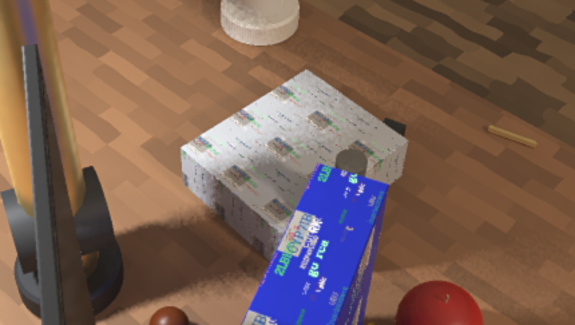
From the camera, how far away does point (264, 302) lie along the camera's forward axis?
1.970 feet

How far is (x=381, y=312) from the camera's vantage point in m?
0.87

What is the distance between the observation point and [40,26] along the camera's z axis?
2.055 feet

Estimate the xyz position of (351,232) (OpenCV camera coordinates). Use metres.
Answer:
(0.047, 0.052, 0.645)

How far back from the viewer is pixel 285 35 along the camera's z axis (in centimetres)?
113.9

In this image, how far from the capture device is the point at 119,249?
34.13 inches

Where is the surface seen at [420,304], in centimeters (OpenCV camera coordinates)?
(12.1, 12.9, 79.4)

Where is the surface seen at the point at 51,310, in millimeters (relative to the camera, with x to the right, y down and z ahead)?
(-95, 59, 345)

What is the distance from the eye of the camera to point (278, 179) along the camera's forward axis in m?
0.90

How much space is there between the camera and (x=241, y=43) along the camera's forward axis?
1.14 meters

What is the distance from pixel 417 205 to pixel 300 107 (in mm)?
172

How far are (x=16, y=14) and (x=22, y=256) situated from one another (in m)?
0.25

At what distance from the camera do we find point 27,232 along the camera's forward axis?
0.76 meters

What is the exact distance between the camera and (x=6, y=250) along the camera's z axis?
89.8cm
